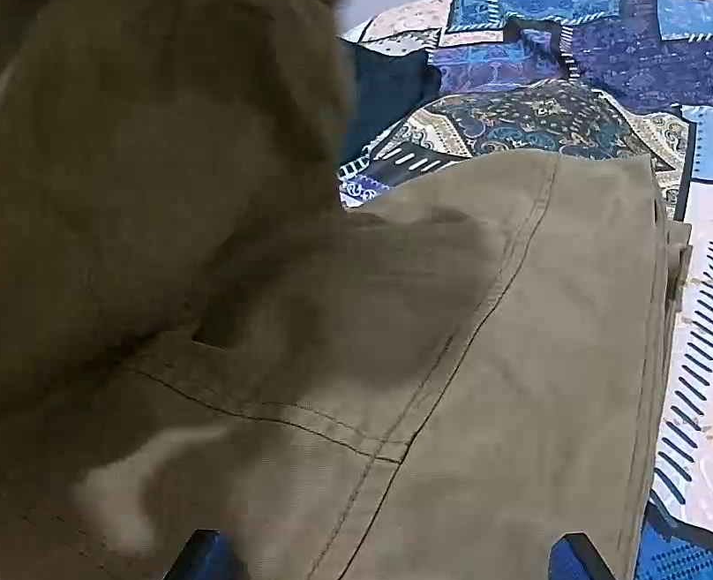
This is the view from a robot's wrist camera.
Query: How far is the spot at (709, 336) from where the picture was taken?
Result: 209 millimetres
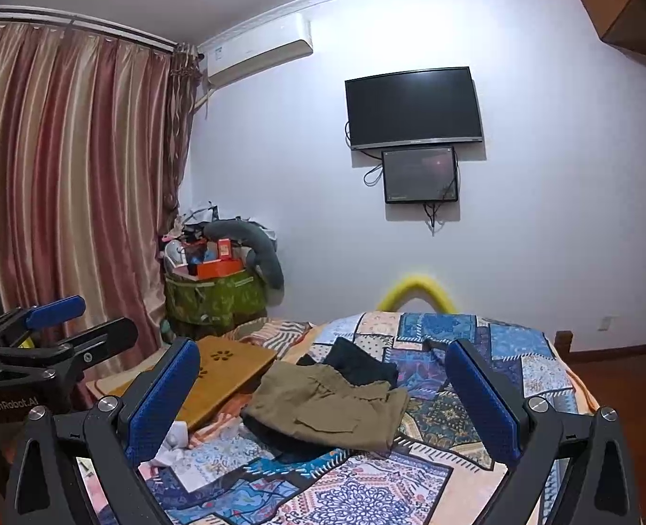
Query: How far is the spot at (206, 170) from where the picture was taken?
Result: 2043 millimetres
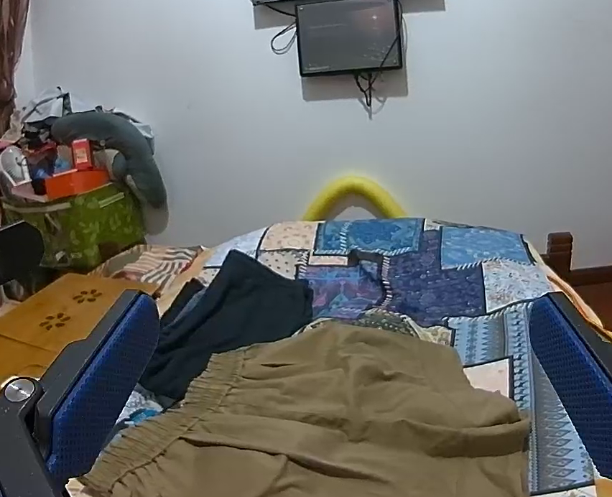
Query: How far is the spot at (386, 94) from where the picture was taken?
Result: 1586 millimetres
